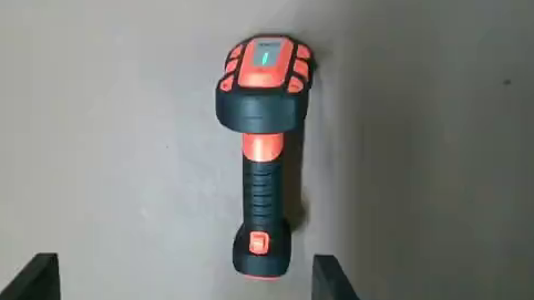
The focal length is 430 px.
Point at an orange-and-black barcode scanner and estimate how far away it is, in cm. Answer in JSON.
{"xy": [263, 148], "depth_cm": 33.1}
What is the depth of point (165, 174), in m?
0.429
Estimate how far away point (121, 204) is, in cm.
44.7
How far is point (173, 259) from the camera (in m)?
0.446
